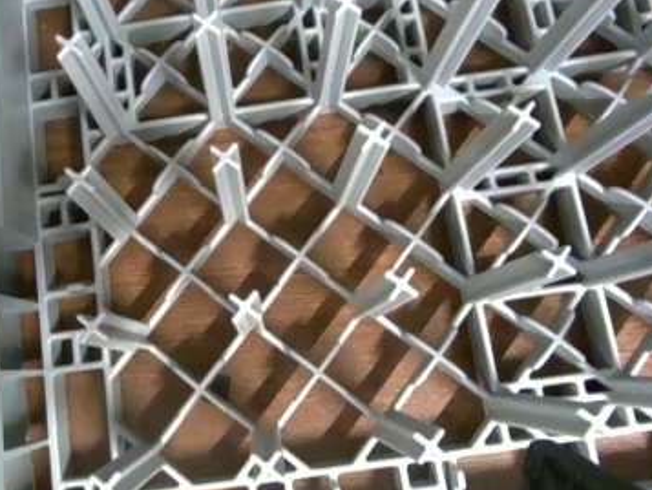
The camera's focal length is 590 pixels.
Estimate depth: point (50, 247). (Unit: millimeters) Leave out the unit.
278
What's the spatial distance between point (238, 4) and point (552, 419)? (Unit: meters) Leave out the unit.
0.250
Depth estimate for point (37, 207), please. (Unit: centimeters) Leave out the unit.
27.6
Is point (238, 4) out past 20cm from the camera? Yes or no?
yes
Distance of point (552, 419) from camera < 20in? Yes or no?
yes
